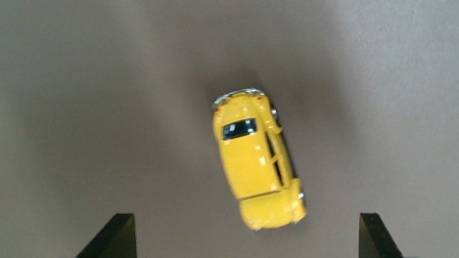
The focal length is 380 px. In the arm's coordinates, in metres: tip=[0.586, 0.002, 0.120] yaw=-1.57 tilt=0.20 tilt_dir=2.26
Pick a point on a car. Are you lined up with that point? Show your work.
Car: at (254, 171)
Going straight down, the gripper lands at: (285, 122)
Offset right in the image ~ -0.017 m
Offset up in the image ~ -0.024 m
Image right, in the arm's axes = (cos(yaw), sin(yaw)) = (cos(-1.57), sin(-1.57)) = (0.001, -1.000)
Image up, in the arm's axes = (-sin(yaw), cos(yaw)) = (1.000, 0.001)
Move = offset right * image right + offset up * image up = -0.017 * (0.001, -1.000) + (-0.024) * (1.000, 0.001) = (-0.024, 0.017) m
Goal = tip + move = (0.586, 0.002) + (-0.024, 0.017) = (0.562, 0.019) m
Distance to move = sqrt((-0.024)**2 + 0.017**2) = 0.029 m
Lined up (within 0.02 m)? 0.029 >= 0.02, so no
